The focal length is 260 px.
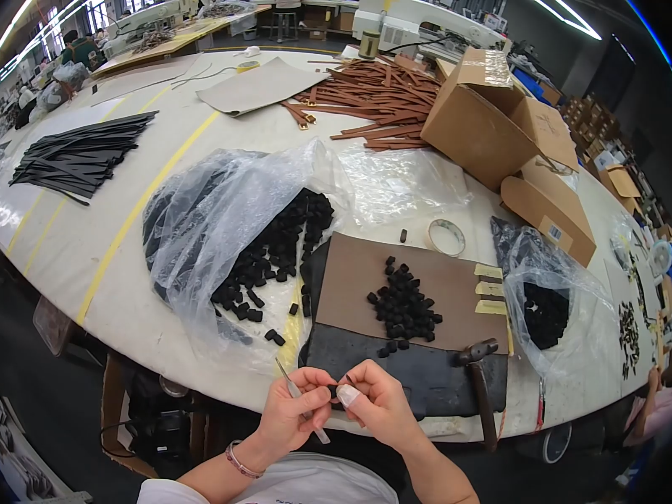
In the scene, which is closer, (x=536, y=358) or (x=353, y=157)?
(x=536, y=358)

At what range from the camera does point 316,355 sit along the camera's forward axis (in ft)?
1.082

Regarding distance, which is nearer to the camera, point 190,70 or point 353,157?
point 353,157

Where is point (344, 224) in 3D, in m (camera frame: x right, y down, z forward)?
(0.014, -0.045, 0.429)

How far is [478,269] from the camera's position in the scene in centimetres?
43.2

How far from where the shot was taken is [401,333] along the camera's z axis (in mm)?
350

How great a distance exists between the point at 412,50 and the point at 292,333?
4.741ft

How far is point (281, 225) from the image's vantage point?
0.409 metres

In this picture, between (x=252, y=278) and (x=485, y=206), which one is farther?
(x=485, y=206)

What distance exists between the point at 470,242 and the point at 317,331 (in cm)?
36.1

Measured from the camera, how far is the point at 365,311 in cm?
36.7

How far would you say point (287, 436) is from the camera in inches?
8.48

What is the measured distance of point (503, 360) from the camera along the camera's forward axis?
358 mm

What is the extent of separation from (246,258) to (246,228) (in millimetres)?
133

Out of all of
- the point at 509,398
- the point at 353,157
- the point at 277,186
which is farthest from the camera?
the point at 353,157

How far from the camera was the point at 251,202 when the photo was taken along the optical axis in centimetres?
30.7

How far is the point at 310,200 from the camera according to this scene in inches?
17.80

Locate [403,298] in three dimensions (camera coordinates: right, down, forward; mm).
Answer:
(102, 70, 375)

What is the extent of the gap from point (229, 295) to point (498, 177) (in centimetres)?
66.5

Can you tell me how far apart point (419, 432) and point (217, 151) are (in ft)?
1.626

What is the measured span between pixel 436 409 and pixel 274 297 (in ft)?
0.983

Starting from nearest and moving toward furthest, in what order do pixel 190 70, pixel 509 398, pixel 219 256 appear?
1. pixel 219 256
2. pixel 509 398
3. pixel 190 70

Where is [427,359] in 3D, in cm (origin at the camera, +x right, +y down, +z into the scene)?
(13.7, 15.9, 34.6)
